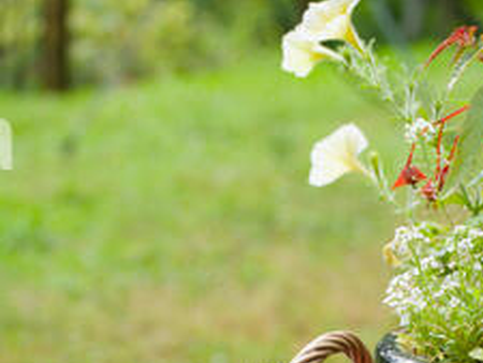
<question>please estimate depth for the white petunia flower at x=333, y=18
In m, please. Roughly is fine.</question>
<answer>1.3 m.</answer>
